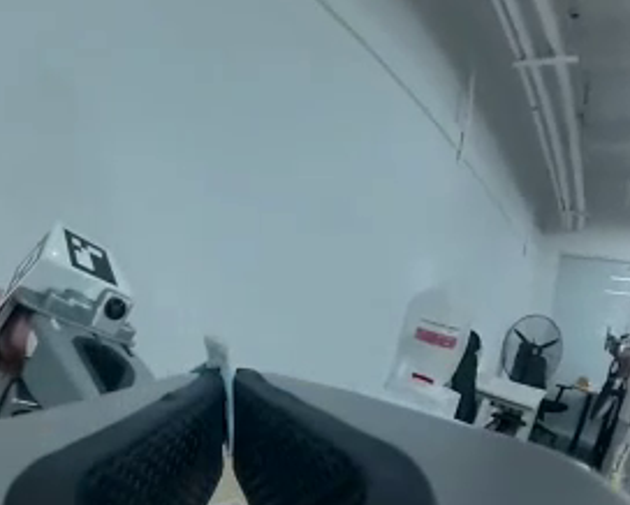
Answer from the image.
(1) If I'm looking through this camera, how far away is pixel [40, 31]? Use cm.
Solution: approx. 49.5 centimetres
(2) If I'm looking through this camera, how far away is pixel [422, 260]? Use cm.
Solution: approx. 188.5 centimetres
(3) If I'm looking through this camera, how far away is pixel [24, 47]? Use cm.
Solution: approx. 47.9 centimetres
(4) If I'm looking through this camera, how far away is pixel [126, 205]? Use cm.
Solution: approx. 72.7 centimetres
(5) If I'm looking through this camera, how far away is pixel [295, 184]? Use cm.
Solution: approx. 112.1 centimetres
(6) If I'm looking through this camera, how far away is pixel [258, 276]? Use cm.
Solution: approx. 107.1 centimetres
